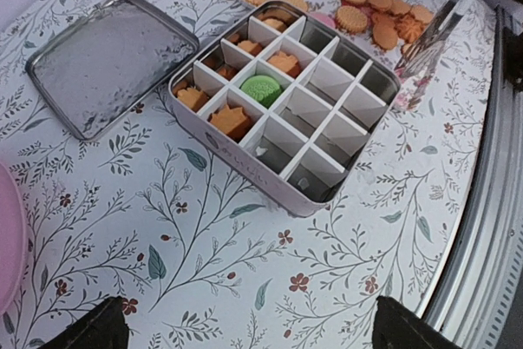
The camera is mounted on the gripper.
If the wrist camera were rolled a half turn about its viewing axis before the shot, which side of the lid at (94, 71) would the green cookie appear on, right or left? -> left
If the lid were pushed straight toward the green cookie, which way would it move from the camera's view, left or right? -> right
